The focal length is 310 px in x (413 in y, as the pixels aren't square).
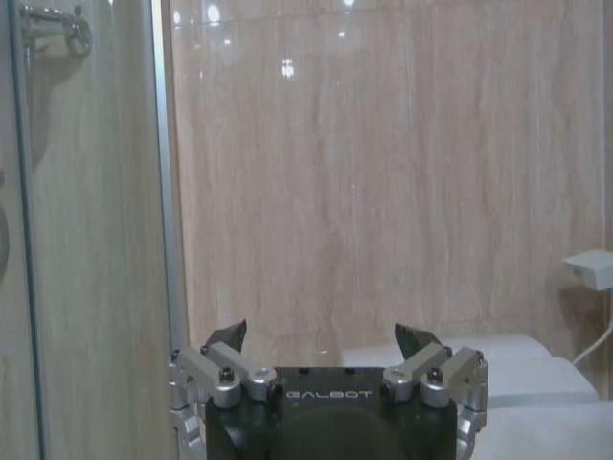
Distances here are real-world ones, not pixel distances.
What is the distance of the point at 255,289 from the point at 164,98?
414 millimetres

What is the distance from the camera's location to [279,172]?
2.582ft

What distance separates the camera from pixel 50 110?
0.768 metres

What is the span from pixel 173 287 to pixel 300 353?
340 mm

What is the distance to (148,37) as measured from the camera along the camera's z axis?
758mm

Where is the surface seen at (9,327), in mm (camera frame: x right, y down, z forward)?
(-776, 176, 799)

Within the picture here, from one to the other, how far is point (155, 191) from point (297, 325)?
0.430 metres

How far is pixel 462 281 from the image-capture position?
2.574 feet

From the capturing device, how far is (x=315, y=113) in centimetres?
78.2

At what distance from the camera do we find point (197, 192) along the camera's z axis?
2.627 feet

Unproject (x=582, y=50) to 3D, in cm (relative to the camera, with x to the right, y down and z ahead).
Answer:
(67.4, -34.5, 76.8)

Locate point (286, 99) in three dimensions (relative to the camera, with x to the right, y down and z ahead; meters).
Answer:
(-0.060, -0.259, 0.788)

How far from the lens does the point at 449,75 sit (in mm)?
770

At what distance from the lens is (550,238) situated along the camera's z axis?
778mm

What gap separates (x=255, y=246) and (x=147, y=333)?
11.86 inches

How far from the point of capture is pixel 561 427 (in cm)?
44.0

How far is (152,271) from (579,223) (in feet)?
3.496

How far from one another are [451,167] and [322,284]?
39.0 cm
